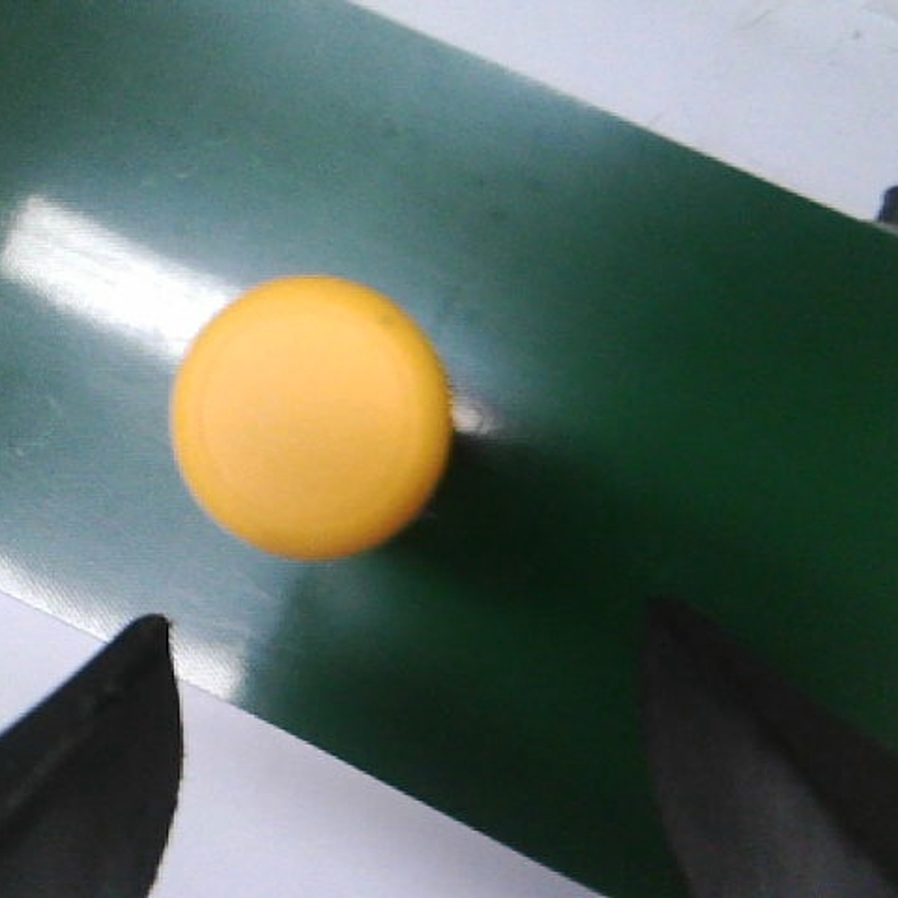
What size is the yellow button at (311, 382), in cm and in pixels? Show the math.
Actual size ≈ 3.4 cm
Edge pixels: (311, 277), (311, 558)
Apparent size = 558 − 277 = 281 px
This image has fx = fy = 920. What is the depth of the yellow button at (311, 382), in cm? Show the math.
Depth = focal length × actual size ÷ apparent size = 920 × 3.4 ÷ 281 = 11.1 cm
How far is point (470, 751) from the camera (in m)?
0.191
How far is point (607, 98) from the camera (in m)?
0.268
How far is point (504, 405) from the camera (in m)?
0.195
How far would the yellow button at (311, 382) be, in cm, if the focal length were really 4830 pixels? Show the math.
Depth = focal length × actual size ÷ apparent size = 4830 × 3.4 ÷ 281 = 58.4 cm
